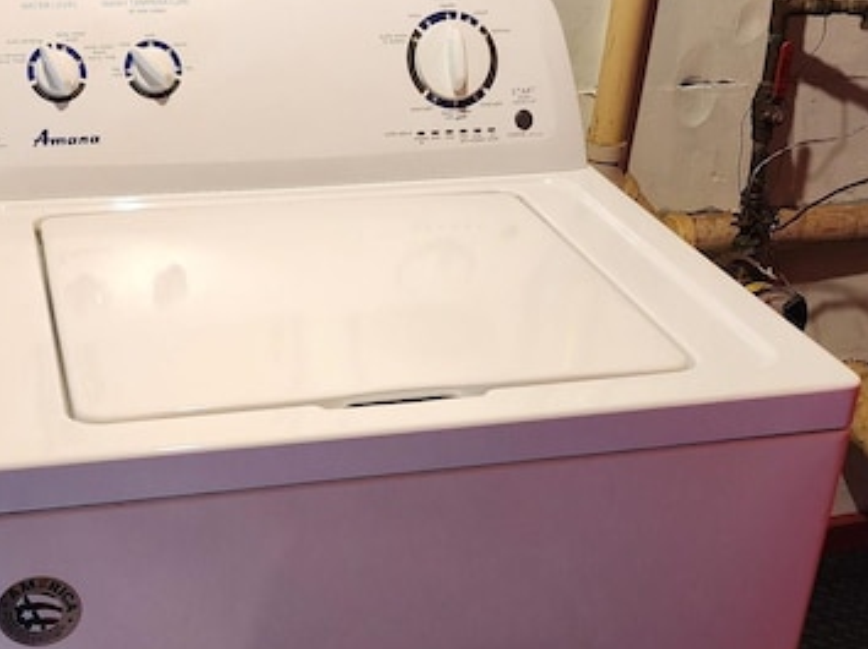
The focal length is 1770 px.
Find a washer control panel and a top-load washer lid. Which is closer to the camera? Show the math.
Washer control panel: pixel (246, 84), depth ≈ 169.4 cm
Top-load washer lid: pixel (329, 304), depth ≈ 147.4 cm
Comparison: 147.4 < 169.4
Closer: top-load washer lid
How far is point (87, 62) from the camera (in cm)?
166.5
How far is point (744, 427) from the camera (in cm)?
134.8
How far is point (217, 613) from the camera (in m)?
1.317
